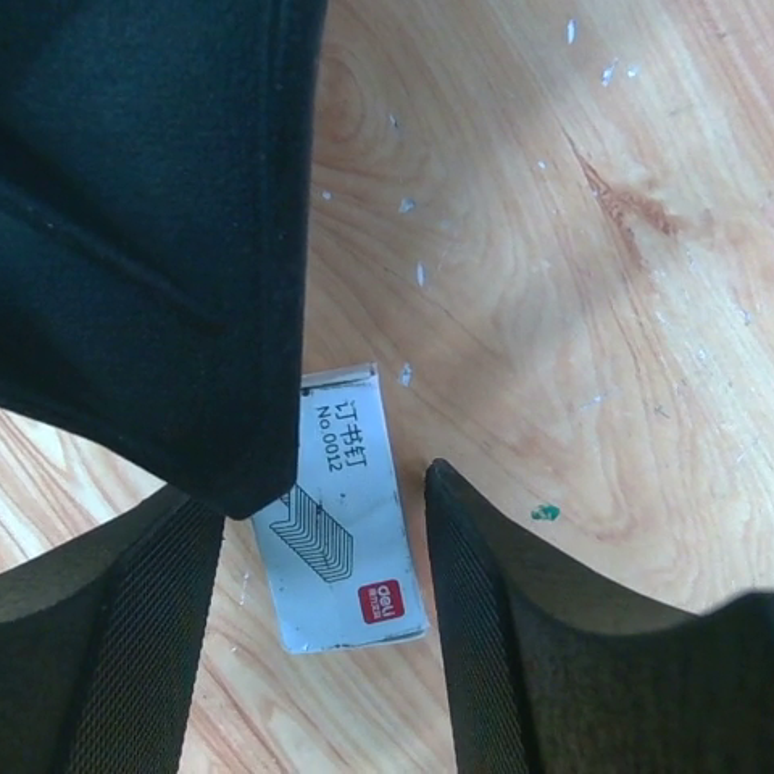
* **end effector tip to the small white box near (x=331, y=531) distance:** 0.6 inches
